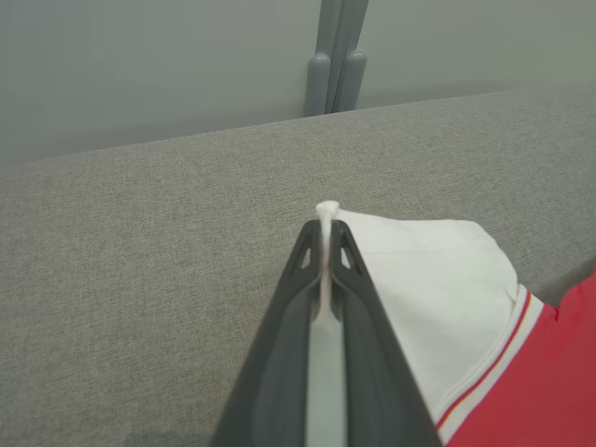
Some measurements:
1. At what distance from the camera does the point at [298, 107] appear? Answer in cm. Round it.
About 59 cm
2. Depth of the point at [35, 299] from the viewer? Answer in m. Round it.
About 0.18 m
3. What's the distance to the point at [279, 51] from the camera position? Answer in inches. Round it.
About 19 in
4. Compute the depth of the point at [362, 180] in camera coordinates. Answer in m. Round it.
About 0.23 m
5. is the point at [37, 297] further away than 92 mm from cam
Yep
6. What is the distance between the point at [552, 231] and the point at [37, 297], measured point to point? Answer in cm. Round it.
About 35 cm
